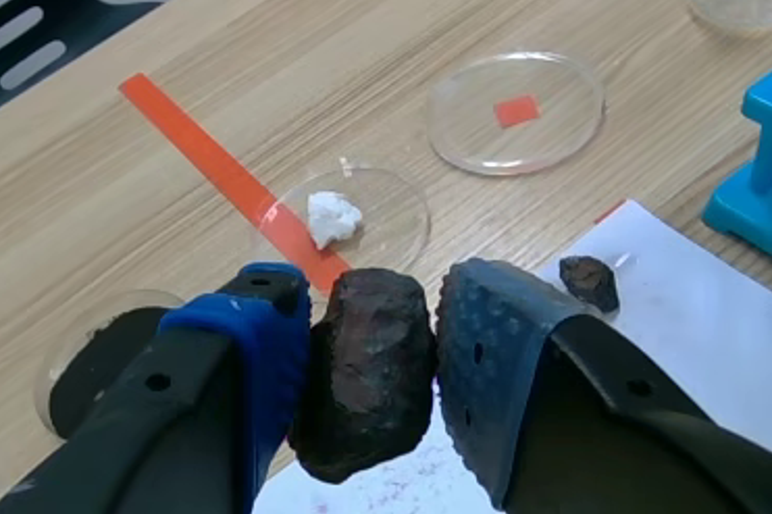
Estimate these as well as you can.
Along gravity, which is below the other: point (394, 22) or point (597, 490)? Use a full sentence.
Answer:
Of point (394, 22) and point (597, 490), point (394, 22) is lower.
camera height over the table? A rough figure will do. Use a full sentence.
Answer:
The camera is 0.30 m above the table.
